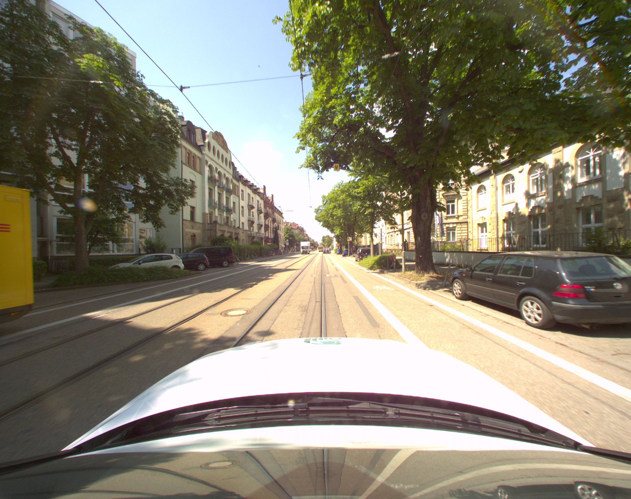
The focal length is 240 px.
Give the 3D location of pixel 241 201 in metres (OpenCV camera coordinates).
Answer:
(-16.80, -9.79, 50.69)

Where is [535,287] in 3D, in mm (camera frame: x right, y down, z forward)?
(4162, 745, 4546)

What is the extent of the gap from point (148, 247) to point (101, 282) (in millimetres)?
12362

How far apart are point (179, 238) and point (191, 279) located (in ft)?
59.9

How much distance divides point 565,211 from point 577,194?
3.60 feet

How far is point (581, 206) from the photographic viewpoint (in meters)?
13.5

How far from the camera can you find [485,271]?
6.16m

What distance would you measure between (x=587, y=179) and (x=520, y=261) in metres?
14.2

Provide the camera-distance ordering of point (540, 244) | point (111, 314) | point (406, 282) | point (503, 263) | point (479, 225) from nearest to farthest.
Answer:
1. point (503, 263)
2. point (111, 314)
3. point (406, 282)
4. point (540, 244)
5. point (479, 225)

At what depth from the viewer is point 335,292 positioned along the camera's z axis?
818cm

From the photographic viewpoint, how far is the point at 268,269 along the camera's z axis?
721 inches

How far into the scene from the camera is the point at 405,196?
12070 millimetres

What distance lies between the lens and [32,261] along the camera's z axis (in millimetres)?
4764

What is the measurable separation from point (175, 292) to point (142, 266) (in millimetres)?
7988

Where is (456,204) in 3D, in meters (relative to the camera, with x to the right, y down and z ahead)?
(18.60, -5.85, 32.05)

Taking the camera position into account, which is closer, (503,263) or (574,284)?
(574,284)

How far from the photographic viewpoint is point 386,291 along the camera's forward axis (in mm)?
8585

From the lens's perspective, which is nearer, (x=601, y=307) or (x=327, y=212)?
(x=601, y=307)

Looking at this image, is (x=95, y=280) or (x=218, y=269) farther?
(x=218, y=269)

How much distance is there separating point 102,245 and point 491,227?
1234 inches

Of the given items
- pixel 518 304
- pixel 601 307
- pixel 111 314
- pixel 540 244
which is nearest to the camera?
pixel 601 307

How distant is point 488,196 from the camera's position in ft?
69.0

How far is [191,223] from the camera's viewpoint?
31.0 m
